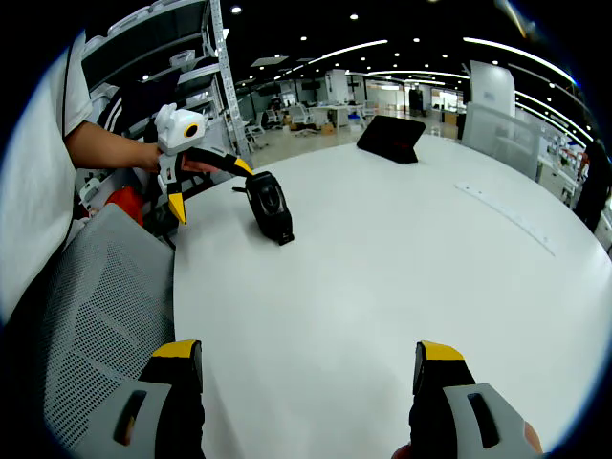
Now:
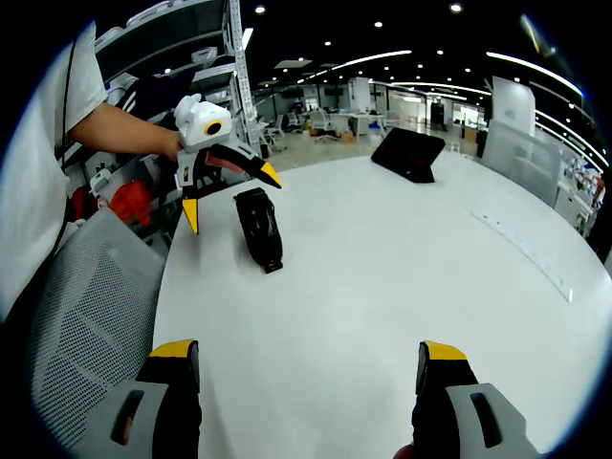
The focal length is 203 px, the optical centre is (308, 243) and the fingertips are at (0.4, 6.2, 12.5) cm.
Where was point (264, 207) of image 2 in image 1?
[274, 186]
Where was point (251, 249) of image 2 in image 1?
[262, 227]
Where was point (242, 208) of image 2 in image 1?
[252, 190]
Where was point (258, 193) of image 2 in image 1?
[265, 176]
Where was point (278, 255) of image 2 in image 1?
[289, 228]
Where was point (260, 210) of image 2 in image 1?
[272, 188]
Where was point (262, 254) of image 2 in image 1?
[274, 230]
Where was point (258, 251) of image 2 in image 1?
[270, 227]
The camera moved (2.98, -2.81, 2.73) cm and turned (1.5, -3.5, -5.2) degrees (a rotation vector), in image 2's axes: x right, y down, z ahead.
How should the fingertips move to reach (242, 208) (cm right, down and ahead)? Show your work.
In image 1: (252, 190)
Lens distortion: small
Corrected for the turn = (252, 190) rotated by (-1.5, 3.5, 5.2) degrees = (270, 192)
Parallax in x = 270 - 242 = 28 px
Pixels from centre = 270 - 308 = -38 px
Depth = (focal length * move right - pixels from centre * move ahead) / parallax = (203 * 2.98 - (-38) * 2.73) / 28 = (604.94 - (-103.74)) / 28 = 708.68 / 28 = 25.3 cm
Right of the camera ~ -8.6 cm
Down from the camera ~ -4.5 cm
Offset = (right, down, depth) - fingertips = (-8.6, -4.5, 25.3) - (0.4, 6.2, 12.5) = (-9.0, -10.7, 12.8) cm
Between the fingers? no
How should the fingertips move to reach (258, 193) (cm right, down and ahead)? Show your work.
In image 1: (265, 176)
Lens distortion: small
Corrected for the turn = (265, 176) rotated by (-1.5, 3.5, 5.2) degrees = (284, 179)
Parallax in x = 284 - 258 = 26 px
Pixels from centre = 284 - 308 = -24 px
Depth = (focal length * move right - pixels from centre * move ahead) / parallax = (203 * 2.98 - (-24) * 2.73) / 26 = (604.94 - (-65.52)) / 26 = 670.46 / 26 = 25.8 cm
Right of the camera ~ -6.6 cm
Down from the camera ~ -6.6 cm
Offset = (right, down, depth) - fingertips = (-6.6, -6.6, 25.8) - (0.4, 6.2, 12.5) = (-7.0, -12.8, 13.3) cm
Between the fingers? no
